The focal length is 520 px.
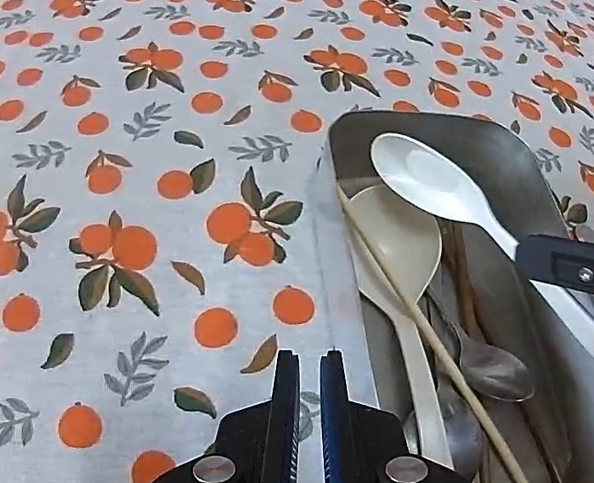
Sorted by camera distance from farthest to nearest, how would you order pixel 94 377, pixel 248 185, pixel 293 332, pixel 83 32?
pixel 83 32, pixel 248 185, pixel 293 332, pixel 94 377

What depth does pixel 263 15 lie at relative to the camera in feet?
1.351

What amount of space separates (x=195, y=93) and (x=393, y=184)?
0.169 meters

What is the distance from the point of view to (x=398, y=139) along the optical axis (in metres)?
0.252

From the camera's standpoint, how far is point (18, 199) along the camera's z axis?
0.276m

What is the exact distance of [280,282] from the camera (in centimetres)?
26.9

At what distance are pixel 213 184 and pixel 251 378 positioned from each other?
11.9 centimetres

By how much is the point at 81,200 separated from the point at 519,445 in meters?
0.273

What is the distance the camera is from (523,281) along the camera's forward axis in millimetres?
288

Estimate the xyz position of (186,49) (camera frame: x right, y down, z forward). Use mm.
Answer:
(-84, -145, 372)

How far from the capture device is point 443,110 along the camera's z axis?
14.60 inches

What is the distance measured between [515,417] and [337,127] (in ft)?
0.580

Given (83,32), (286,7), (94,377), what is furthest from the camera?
(286,7)

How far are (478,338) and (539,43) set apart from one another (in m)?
0.357

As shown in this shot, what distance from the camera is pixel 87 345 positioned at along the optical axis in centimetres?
23.5

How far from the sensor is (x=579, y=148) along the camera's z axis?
375 millimetres

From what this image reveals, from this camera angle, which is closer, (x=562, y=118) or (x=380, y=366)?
(x=380, y=366)

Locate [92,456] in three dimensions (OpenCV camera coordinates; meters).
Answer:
(-0.091, 0.095, 0.206)

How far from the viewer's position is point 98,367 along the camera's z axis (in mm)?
230

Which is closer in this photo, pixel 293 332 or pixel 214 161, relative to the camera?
pixel 293 332

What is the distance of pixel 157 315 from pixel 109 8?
0.294m

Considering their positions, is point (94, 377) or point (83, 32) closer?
point (94, 377)

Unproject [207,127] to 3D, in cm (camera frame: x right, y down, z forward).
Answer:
(-5.8, -7.3, 32.8)
